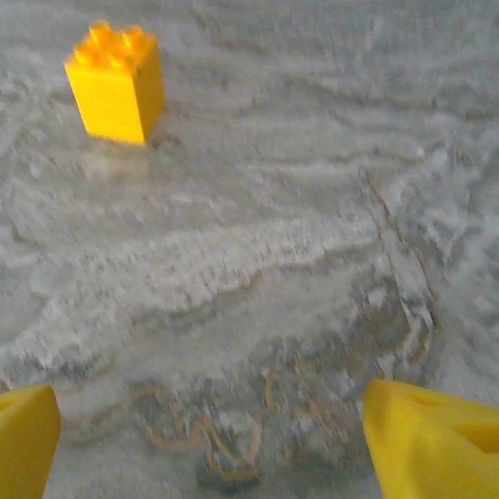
What's the orange block's width? A rough figure will do. Don't use digits. four centimetres
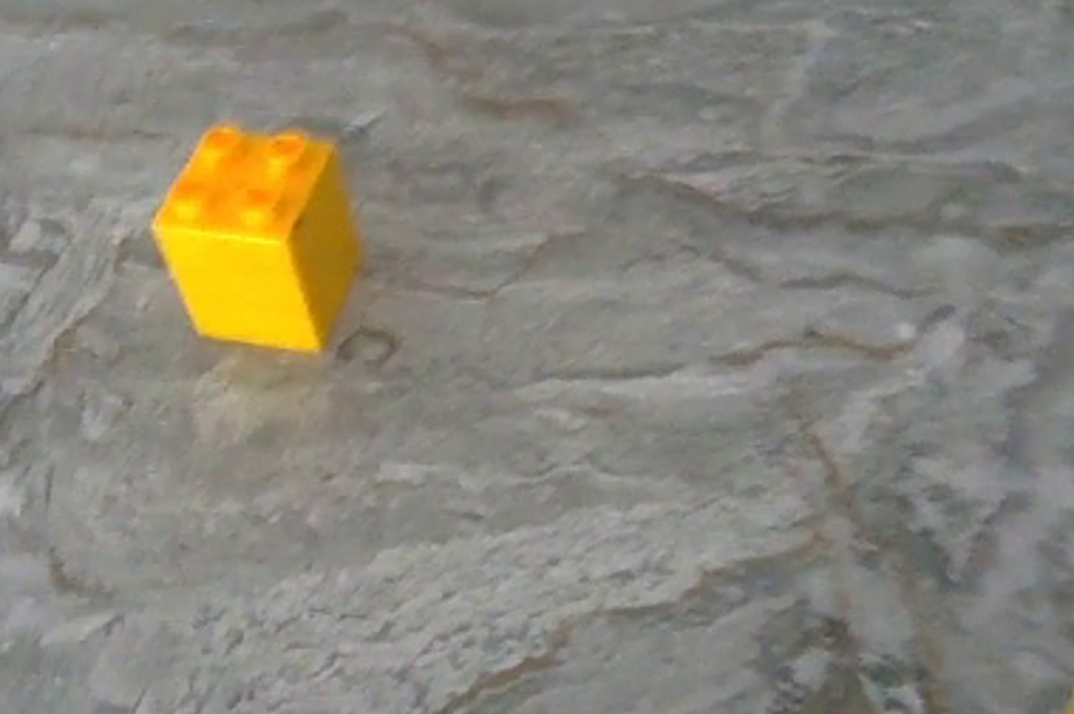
What's the small orange plastic block's width? A rough figure will do. Don't use digits. five centimetres
